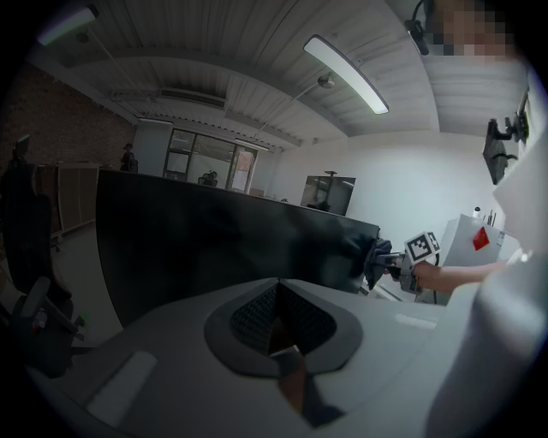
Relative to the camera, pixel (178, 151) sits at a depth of 3.82 metres.
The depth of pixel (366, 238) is 0.32 metres.
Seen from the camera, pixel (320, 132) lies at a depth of 2.76 metres.
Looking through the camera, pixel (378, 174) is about 1.75 metres away.
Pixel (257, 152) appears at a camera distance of 4.89 metres.
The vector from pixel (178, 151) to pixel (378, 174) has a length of 5.88 metres.
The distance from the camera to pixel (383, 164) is 1.67 metres.
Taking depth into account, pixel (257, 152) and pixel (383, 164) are 4.43 metres apart.
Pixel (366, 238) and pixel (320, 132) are 3.37 metres apart.
